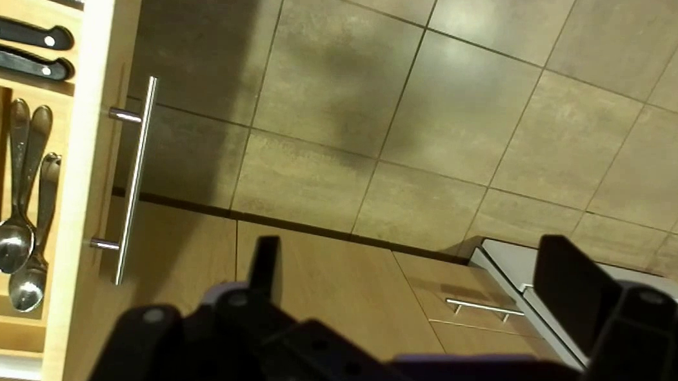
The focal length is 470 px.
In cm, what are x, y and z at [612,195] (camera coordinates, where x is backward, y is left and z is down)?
(-150.3, -84.9, 1.5)

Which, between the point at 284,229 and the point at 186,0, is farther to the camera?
the point at 284,229

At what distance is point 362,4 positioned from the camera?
3.763ft

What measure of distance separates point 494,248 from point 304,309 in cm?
72.7

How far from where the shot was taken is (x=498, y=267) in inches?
52.38

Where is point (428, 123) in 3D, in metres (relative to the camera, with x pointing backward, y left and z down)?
(-1.299, -0.242, -0.181)

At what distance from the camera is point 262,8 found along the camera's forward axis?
110.3 cm

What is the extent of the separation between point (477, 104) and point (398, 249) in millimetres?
480

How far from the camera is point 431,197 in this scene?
54.87 inches

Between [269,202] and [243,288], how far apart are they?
3.929ft

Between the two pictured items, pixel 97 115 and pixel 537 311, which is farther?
pixel 537 311

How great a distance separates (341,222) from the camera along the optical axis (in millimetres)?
1375

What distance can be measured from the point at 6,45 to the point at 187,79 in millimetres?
752

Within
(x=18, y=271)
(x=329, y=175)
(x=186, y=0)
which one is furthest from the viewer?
(x=329, y=175)

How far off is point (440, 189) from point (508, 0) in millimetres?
519

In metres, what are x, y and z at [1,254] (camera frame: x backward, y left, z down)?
(-0.443, 0.324, 0.061)

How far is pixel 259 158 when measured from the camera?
124.7cm

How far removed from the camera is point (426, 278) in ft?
4.05

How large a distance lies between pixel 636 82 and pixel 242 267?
119.4 cm

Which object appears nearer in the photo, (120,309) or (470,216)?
(120,309)

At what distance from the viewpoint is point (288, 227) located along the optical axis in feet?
4.39

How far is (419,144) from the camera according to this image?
1.32 meters

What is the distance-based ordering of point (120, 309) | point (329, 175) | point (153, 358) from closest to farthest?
1. point (153, 358)
2. point (120, 309)
3. point (329, 175)
